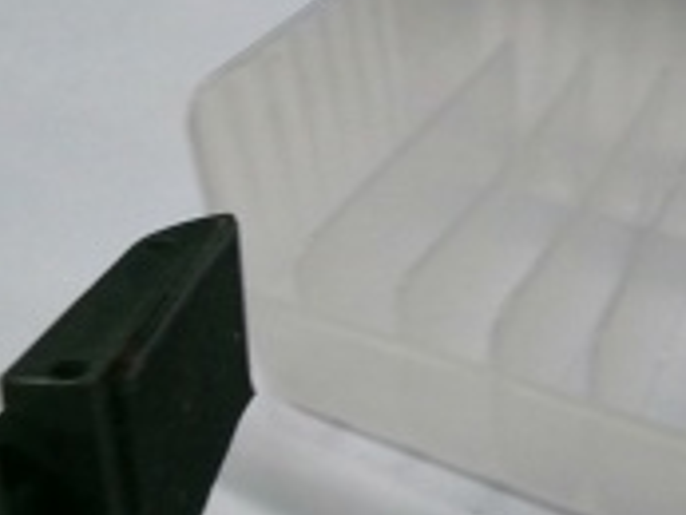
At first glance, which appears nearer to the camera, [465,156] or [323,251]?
[323,251]

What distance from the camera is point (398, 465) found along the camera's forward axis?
239 millimetres

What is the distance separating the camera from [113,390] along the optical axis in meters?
0.070

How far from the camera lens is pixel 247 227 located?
0.812ft

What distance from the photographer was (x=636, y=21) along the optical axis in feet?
0.848

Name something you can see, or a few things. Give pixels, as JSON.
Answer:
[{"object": "bin", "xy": [608, 255]}]

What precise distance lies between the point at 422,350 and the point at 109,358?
0.132 meters

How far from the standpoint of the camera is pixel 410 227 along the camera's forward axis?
256 millimetres

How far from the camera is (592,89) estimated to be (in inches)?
10.95

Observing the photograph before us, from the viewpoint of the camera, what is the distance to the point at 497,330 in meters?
0.187

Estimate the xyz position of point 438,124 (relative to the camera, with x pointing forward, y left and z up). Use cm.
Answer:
(25.6, -2.9, 4.0)

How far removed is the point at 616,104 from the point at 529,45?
0.117ft

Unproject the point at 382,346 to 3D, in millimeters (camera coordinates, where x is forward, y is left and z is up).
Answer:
(204, -10, -21)

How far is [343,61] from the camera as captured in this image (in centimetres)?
26.8

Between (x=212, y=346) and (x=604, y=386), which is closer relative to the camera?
(x=212, y=346)

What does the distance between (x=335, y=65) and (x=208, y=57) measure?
194 mm

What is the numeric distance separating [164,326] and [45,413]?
0.013 m

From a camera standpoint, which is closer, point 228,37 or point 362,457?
point 362,457
